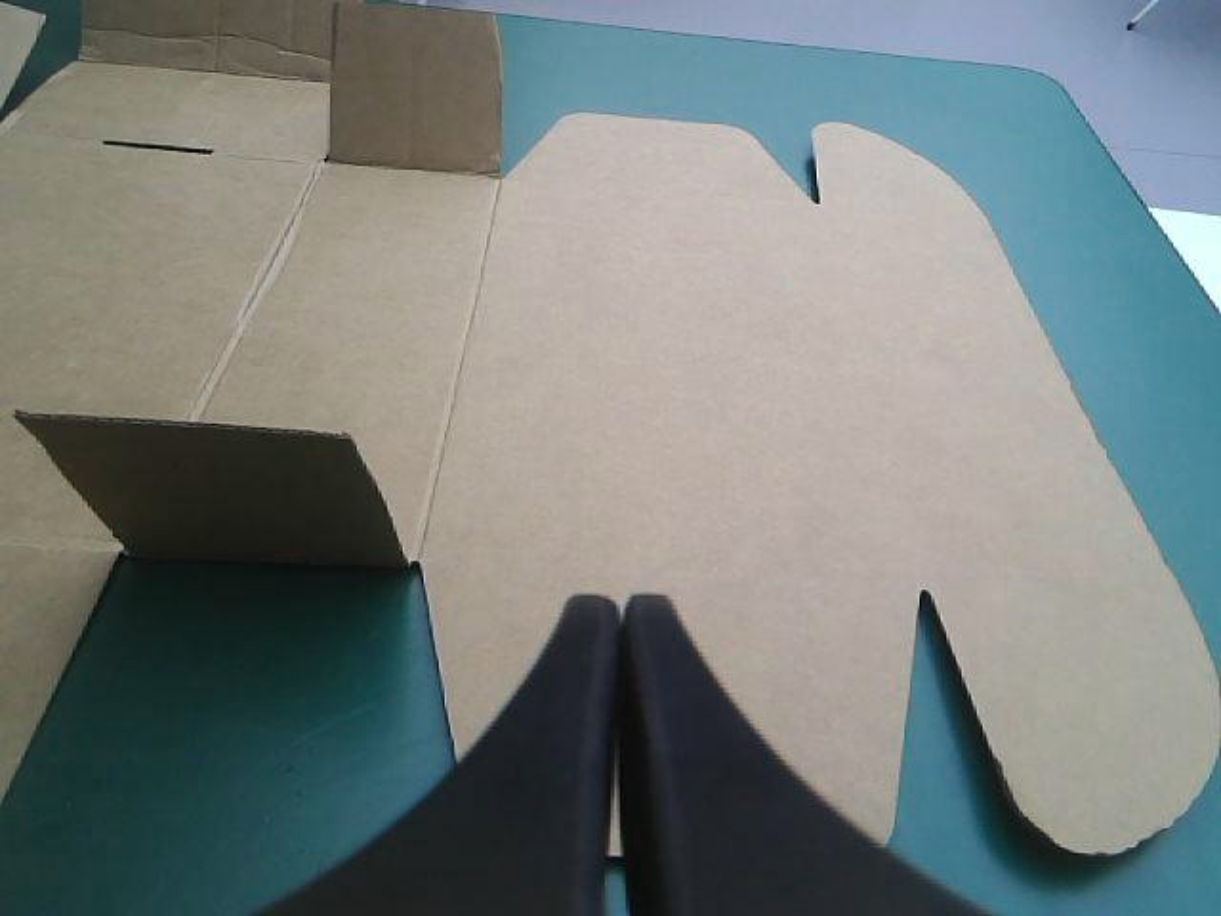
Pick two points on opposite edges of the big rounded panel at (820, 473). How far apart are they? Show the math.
True size ≈ 28.9 cm
Edges: (458, 393), (1156, 549)
Size in the image = √((1156 - 458)² + (549 - 393)²) = 715 px
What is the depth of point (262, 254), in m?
0.453
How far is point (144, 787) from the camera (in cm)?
26.9
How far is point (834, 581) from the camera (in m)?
0.348
